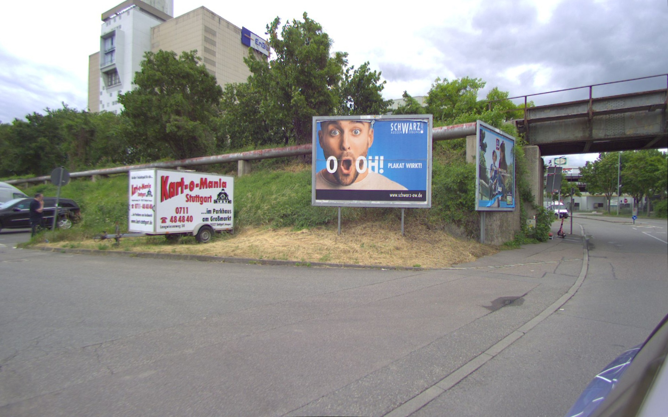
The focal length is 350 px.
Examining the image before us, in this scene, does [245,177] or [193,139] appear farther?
[193,139]

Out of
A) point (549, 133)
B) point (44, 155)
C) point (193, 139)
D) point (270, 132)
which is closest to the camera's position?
point (549, 133)

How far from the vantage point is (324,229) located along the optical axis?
38.4 feet

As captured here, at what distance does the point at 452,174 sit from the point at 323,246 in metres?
5.26

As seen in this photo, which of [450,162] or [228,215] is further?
[450,162]

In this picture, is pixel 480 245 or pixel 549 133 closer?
pixel 480 245

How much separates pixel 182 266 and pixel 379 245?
5.17 m

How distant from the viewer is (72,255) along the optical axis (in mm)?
9209

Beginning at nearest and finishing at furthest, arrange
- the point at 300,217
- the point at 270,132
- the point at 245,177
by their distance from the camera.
the point at 300,217, the point at 245,177, the point at 270,132

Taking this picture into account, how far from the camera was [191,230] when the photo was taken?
11.2 m

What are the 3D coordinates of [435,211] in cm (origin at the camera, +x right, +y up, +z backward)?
(360, -24, -1179)

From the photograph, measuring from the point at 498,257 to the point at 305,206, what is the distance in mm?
6538

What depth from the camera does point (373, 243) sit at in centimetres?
982

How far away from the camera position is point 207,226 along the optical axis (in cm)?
1150

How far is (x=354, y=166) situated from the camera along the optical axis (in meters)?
11.2

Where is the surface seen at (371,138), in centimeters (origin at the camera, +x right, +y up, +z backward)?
(134, 202, -1103)

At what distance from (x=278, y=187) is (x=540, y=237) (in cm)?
1179

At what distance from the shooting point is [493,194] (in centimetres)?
1248

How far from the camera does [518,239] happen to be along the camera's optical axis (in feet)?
43.5

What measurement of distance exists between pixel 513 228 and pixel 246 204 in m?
10.7

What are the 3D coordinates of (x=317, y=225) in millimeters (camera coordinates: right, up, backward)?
(-408, -710, -11986)

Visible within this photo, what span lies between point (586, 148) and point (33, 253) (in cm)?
2418

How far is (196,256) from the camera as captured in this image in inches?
347
